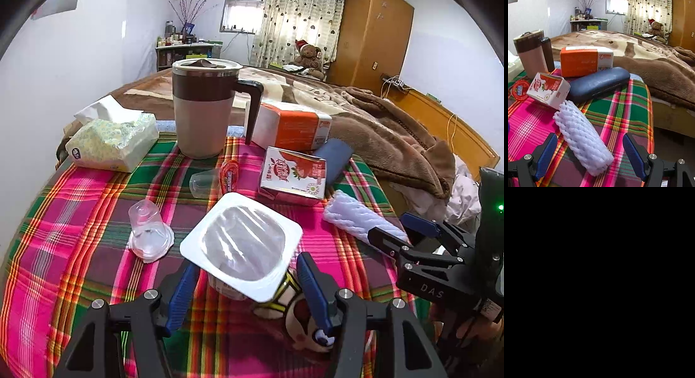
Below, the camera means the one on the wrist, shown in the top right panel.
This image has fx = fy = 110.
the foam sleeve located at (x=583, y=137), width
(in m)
Approximately 0.039 m
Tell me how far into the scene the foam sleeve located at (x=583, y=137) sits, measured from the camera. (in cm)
Approximately 12.1 cm
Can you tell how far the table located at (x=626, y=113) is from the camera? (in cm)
Approximately 18.2 cm
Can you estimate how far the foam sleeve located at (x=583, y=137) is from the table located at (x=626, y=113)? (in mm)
Approximately 97 mm
